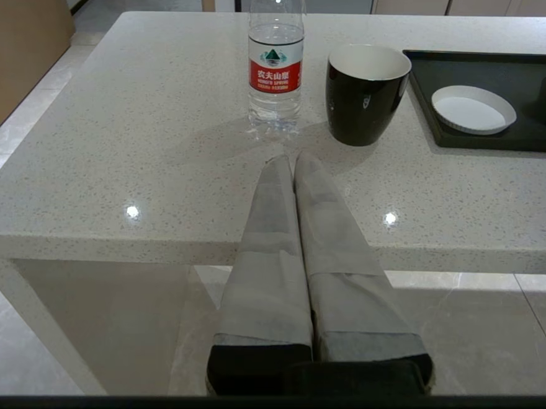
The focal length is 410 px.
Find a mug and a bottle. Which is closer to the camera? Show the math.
Mug: pixel (368, 69), depth: about 48.2 cm
Bottle: pixel (277, 10), depth: about 41.5 cm
Compare the depths: 41.5 < 48.2
Closer to the camera: bottle
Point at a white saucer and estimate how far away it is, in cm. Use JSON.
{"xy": [473, 110], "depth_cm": 53.7}
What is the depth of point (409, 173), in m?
0.457
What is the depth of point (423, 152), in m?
0.486
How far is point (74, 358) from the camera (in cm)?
58.4
